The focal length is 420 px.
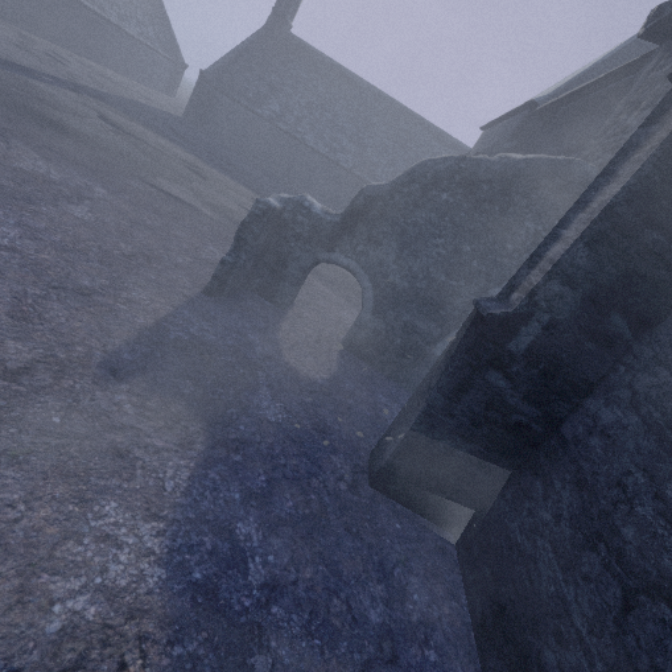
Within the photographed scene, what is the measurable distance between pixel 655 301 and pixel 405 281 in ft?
13.0

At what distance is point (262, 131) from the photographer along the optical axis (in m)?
28.8

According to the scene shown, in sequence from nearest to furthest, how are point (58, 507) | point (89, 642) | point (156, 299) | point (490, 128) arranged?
1. point (89, 642)
2. point (58, 507)
3. point (156, 299)
4. point (490, 128)

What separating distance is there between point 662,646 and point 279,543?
2493 millimetres

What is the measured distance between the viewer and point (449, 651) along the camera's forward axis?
3461mm

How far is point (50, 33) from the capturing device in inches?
989

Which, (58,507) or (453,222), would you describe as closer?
(58,507)

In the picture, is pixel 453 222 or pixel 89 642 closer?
pixel 89 642

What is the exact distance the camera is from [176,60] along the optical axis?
125ft

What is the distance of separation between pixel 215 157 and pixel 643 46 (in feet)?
59.3

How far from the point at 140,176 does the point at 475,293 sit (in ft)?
28.3

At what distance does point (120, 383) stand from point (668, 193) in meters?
5.03

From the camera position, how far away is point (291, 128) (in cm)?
2866

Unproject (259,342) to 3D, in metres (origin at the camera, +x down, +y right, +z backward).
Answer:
(0.09, -1.15, -6.24)

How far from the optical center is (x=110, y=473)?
122 inches

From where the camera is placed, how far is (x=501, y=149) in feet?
47.6

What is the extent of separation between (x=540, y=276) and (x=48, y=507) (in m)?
4.21

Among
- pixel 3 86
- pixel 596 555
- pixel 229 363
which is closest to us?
pixel 596 555

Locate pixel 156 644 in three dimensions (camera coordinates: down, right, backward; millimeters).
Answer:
(1743, -1018, -2377)

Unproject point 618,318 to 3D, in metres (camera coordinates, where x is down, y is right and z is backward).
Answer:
(-0.16, 2.53, -3.88)

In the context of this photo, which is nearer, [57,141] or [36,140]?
[36,140]

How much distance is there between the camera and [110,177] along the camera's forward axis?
904cm

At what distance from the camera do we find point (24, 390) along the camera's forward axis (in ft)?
10.8
